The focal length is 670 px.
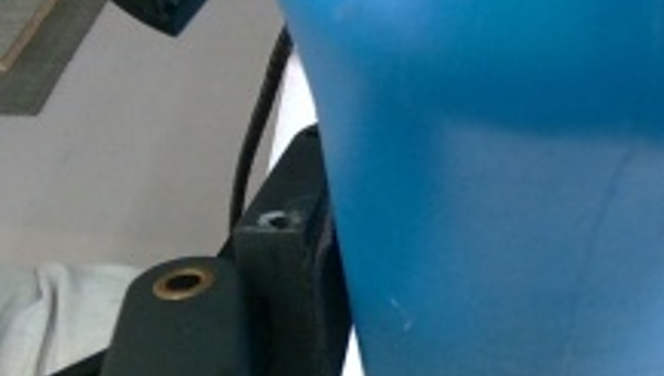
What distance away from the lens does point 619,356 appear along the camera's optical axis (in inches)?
2.60

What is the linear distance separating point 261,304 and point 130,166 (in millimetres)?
1223

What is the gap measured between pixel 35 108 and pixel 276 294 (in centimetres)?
140.5

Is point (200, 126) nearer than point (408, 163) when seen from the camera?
No

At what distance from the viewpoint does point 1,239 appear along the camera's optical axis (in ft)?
3.89

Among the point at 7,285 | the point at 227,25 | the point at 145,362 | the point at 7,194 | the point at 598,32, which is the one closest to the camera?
the point at 598,32

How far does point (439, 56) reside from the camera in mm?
42

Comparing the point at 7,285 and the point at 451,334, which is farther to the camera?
the point at 7,285

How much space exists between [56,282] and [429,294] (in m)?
0.43

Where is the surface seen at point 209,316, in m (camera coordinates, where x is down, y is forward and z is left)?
(0.012, 0.069, 0.011)

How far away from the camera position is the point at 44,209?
121.3 centimetres

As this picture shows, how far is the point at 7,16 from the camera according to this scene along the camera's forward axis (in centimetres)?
150.3

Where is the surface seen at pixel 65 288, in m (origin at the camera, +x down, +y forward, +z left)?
(0.061, 0.451, 0.160)

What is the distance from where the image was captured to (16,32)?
57.88 inches

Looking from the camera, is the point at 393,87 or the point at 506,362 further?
the point at 506,362

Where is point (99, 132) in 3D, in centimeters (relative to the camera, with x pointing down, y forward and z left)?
(-10.5, 130.6, 41.8)

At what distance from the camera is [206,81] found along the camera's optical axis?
1.36m

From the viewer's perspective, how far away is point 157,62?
4.651 feet

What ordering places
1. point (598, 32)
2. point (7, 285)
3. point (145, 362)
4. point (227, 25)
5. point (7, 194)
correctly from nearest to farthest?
1. point (598, 32)
2. point (145, 362)
3. point (7, 285)
4. point (7, 194)
5. point (227, 25)

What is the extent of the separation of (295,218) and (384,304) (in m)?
0.02

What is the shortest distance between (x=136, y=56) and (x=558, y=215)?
1474mm

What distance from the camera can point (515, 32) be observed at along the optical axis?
0.04 metres
